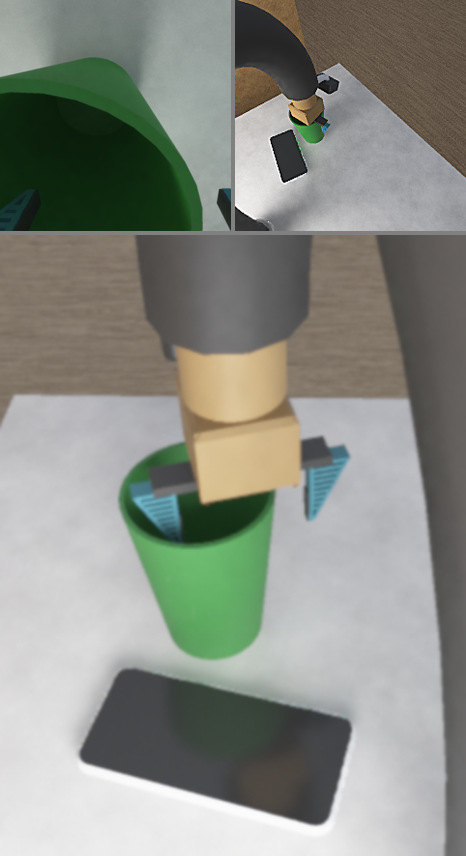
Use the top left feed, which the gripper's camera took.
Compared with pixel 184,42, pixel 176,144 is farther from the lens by 3 centimetres.
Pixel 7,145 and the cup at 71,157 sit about 5 centimetres from each other.
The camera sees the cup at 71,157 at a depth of 15 centimetres.
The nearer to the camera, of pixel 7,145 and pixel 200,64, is pixel 7,145.
